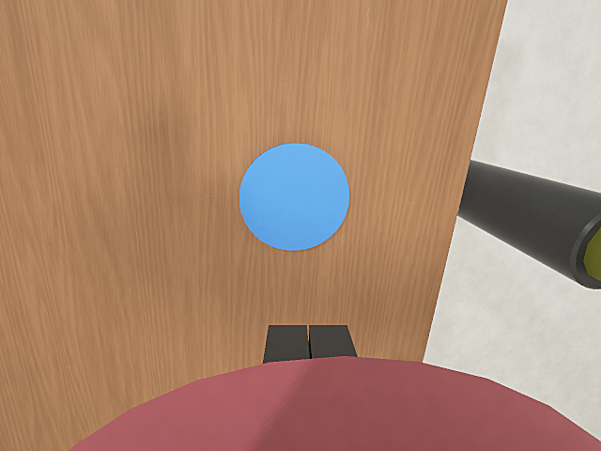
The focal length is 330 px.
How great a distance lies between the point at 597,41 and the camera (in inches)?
38.18

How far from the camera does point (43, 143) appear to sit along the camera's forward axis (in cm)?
24.4

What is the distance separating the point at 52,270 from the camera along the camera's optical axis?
0.277 m

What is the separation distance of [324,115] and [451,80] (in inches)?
4.09

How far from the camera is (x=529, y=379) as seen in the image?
141.2 cm

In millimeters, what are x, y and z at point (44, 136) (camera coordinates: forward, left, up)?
(242, 187, 65)

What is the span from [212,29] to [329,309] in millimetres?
252

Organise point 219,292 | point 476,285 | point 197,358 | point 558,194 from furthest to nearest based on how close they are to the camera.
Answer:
point 476,285
point 558,194
point 197,358
point 219,292

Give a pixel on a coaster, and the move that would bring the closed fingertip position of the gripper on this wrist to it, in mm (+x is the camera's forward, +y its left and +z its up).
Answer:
(294, 196), offset (166, 7, 62)

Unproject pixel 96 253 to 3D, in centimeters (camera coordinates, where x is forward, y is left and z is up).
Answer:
(27.6, 17.0, -2.3)

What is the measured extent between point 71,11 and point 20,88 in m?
0.065

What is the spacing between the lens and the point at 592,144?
1078 mm

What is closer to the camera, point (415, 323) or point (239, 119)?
point (239, 119)

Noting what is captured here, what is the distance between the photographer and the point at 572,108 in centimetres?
102.9

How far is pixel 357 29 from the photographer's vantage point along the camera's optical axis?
0.242 m

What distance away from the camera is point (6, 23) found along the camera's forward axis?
0.713 ft

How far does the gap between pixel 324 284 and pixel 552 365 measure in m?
1.597

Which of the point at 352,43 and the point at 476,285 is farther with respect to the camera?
the point at 476,285
